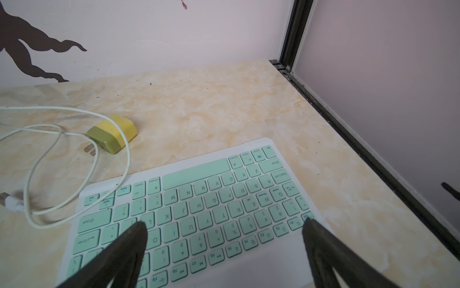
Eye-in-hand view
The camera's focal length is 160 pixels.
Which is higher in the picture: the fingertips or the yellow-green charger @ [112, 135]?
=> The yellow-green charger @ [112, 135] is higher in the picture.
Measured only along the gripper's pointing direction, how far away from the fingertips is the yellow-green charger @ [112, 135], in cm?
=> About 13.4 cm.
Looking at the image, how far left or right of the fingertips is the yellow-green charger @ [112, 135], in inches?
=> It comes to 6.1 in to the left.
